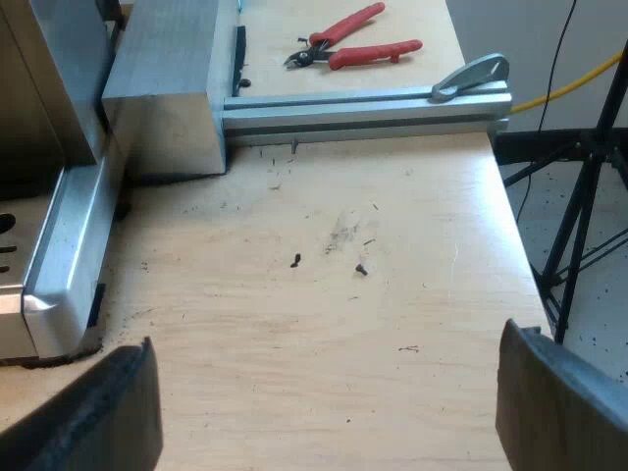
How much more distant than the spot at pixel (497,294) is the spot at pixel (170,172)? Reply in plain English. Something like 9.2 centimeters.
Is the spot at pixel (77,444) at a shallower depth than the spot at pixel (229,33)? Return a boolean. true
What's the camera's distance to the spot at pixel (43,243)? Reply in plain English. I'd say 38.7 centimeters.
